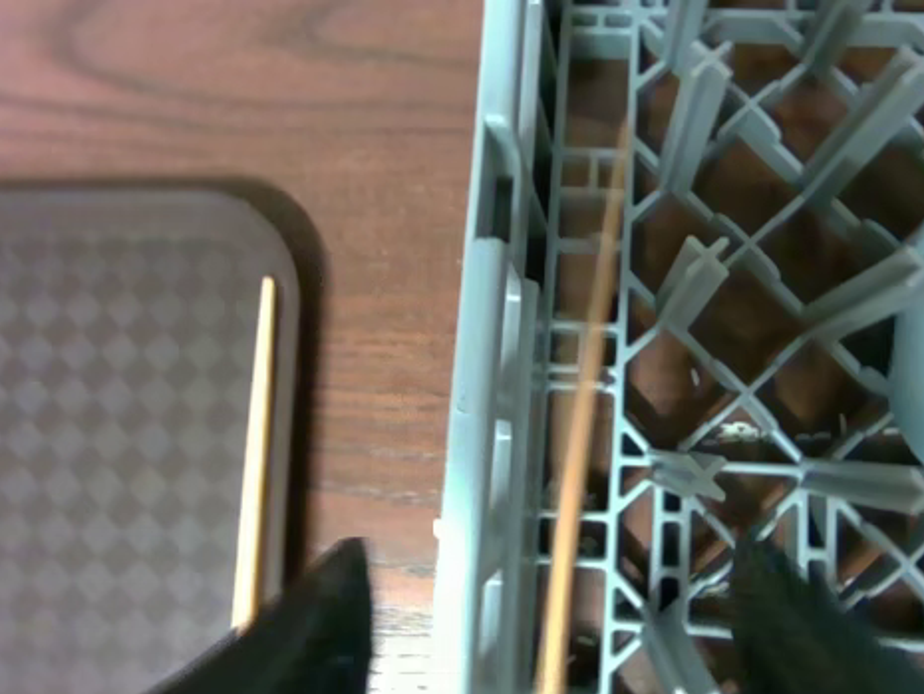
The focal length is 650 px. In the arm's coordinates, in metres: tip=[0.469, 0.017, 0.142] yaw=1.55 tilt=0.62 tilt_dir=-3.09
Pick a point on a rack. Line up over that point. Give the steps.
Rack: pixel (503, 299)
Where the gripper would land: (575, 526)
Error right in the image ≈ -0.016 m
Error up in the image ≈ 0.060 m
Image right, in the arm's axes = (cos(yaw), sin(yaw)) = (cos(1.55), sin(1.55)) = (0.021, 1.000)
Image up, in the arm's axes = (-sin(yaw), cos(yaw)) = (-1.000, 0.021)
Move = error right × image right + error up × image up = -0.016 × (0.021, 1.000) + 0.060 × (-1.000, 0.021) = (-0.060, -0.015) m
New position = tip + move = (0.469, 0.017) + (-0.060, -0.015) = (0.409, 0.002) m
Distance to move = √((-0.060)² + (-0.015)²) = 0.062 m
Lined up already (within 0.02 m)? 0.062 ≥ 0.02, so no
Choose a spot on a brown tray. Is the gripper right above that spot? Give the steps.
Brown tray: pixel (86, 400)
Where the gripper would land: (575, 526)
Error right in the image ≈ -0.198 m
Error up in the image ≈ 0.046 m
Image right, in the arm's axes = (cos(yaw), sin(yaw)) = (cos(1.55), sin(1.55)) = (0.021, 1.000)
Image up, in the arm's axes = (-sin(yaw), cos(yaw)) = (-1.000, 0.021)
Move = error right × image right + error up × image up = -0.198 × (0.021, 1.000) + 0.046 × (-1.000, 0.021) = (-0.050, -0.197) m
New position = tip + move = (0.469, 0.017) + (-0.050, -0.197) = (0.419, -0.180) m
Distance to move = √((-0.050)² + (-0.197)²) = 0.203 m
Lined up (within 0.02 m)? 0.203 ≥ 0.02, so no
